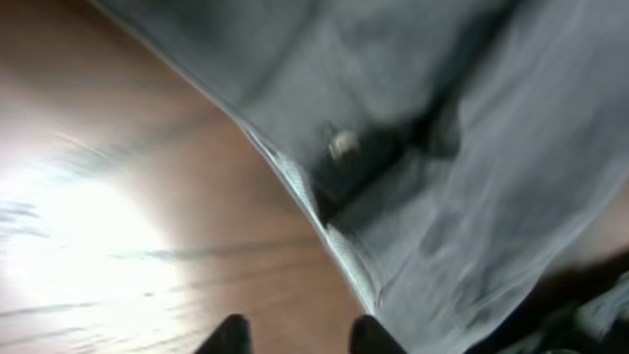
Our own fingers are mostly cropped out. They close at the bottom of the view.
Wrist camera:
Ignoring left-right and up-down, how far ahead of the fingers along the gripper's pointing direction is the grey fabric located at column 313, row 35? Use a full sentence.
The fingertips would draw even with the grey fabric located at column 313, row 35 after a forward move of 11.2 centimetres.

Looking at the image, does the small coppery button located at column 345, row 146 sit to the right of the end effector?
Yep

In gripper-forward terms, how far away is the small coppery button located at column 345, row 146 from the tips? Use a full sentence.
Counting only the direction the gripper points, the small coppery button located at column 345, row 146 is ahead of the jaw tips by 11.9 centimetres.

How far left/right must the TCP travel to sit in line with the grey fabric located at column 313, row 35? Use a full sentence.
Relative to the jaws, the side-to-side position of the grey fabric located at column 313, row 35 is 0.5 centimetres right.

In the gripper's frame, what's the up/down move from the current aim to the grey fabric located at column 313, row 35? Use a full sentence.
In the gripper frame, the vertical correction needed to align with the grey fabric located at column 313, row 35 is 5.2 centimetres up.

